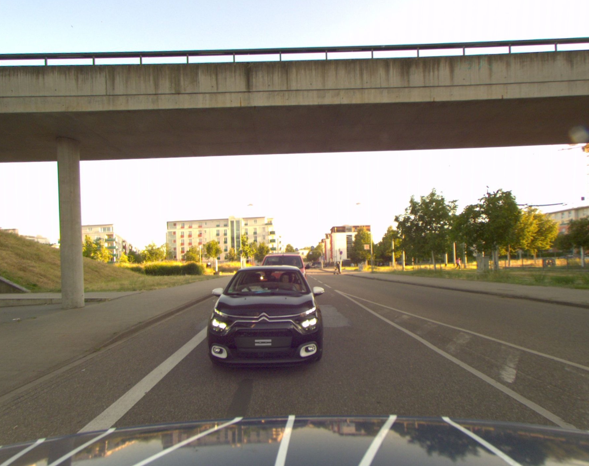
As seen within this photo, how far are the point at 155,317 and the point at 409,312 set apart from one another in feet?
24.9

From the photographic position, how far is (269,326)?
3.72 meters

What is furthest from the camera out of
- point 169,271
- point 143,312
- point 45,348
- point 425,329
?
point 169,271

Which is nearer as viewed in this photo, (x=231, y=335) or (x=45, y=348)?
(x=231, y=335)

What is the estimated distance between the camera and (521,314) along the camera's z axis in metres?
8.77

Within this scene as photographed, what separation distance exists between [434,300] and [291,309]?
9.66 metres

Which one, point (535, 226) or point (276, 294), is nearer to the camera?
point (276, 294)

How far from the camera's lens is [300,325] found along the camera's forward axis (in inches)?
155

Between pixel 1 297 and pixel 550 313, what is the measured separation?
71.4ft

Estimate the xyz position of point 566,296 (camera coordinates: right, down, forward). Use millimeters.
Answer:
(10587, 2495, 11547)

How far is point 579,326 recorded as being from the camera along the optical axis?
23.3 feet

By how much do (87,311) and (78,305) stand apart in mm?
320

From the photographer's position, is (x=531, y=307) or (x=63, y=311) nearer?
(x=63, y=311)

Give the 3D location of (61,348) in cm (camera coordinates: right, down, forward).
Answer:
(-448, 221, 552)

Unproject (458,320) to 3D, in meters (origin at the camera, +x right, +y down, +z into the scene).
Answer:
(4.44, 2.36, 7.92)

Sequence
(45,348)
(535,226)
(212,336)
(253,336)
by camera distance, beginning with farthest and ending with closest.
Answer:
(535,226) > (45,348) > (212,336) > (253,336)

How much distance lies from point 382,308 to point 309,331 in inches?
270

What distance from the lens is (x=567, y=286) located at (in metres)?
14.3

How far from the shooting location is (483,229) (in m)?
20.7

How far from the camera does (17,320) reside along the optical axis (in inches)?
329

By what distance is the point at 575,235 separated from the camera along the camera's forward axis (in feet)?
96.4

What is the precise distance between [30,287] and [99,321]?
11.2 metres

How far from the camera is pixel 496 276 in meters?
19.8
